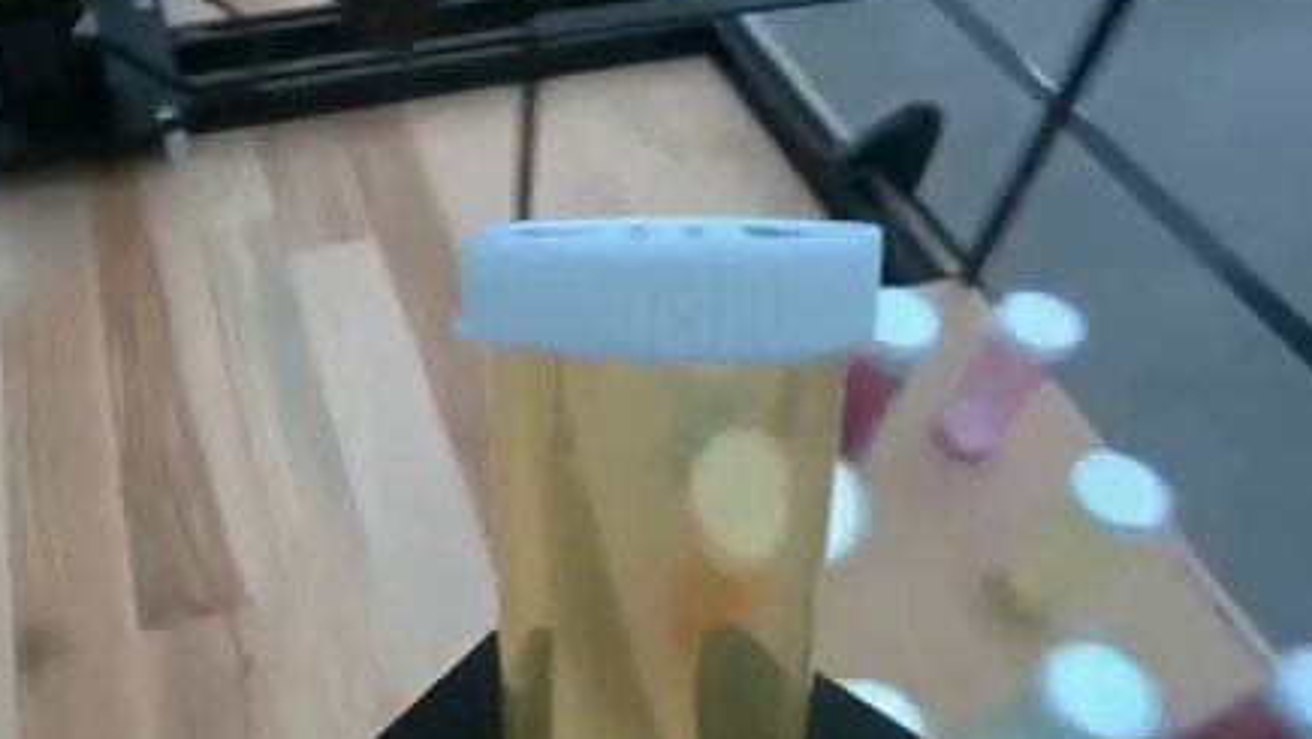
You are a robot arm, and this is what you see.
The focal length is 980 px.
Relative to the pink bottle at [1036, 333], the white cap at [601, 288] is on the left in the image.
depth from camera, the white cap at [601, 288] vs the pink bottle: closer
